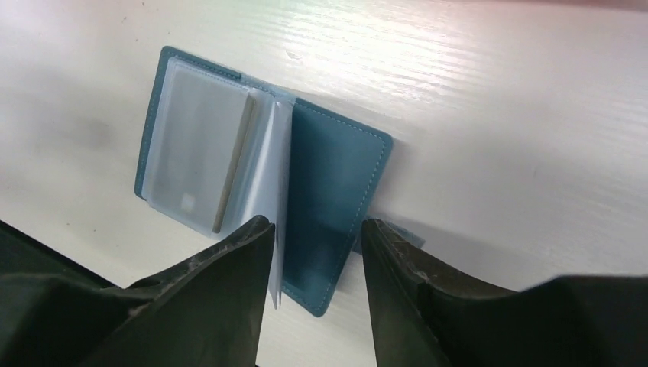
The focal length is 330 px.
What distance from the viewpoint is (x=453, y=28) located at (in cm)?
15.4

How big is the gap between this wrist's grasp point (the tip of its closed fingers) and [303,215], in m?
0.044

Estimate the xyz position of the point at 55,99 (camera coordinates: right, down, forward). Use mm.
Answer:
(-200, -62, 245)

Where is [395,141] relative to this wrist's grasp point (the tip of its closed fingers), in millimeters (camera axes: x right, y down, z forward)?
(41, -39, 23)

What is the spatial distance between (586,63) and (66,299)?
0.188 m

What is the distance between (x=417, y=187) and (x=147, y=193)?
0.594ft

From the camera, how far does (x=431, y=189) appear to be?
171mm

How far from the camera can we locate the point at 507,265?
16.6 centimetres

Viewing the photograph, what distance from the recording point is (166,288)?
0.208 ft

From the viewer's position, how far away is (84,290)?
3.8cm

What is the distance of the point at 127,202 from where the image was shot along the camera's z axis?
0.242 meters

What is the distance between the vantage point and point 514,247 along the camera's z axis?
0.537 feet

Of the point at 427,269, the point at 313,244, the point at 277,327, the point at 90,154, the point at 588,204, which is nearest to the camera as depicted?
the point at 427,269

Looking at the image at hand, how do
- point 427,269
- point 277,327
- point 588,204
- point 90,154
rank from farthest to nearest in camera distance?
point 90,154
point 277,327
point 588,204
point 427,269

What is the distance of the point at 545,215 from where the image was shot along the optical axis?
15.7 centimetres

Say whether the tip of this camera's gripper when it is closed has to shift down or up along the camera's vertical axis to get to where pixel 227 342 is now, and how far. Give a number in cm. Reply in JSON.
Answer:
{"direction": "down", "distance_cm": 2.2}

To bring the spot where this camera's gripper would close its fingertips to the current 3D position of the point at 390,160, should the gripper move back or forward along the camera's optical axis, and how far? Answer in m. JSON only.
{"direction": "forward", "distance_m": 0.026}

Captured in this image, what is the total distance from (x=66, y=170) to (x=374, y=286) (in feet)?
0.859

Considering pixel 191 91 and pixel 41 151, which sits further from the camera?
pixel 41 151

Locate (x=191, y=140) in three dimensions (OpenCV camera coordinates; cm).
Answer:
(-8.3, -2.7, 20.9)

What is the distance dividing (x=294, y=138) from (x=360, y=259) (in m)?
0.079

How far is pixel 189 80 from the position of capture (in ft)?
0.670

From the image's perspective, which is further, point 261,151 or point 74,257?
point 74,257

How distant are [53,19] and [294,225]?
0.744 ft

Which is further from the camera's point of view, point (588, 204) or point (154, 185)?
point (154, 185)

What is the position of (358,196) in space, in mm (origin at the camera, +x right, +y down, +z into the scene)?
(20, 8, 181)
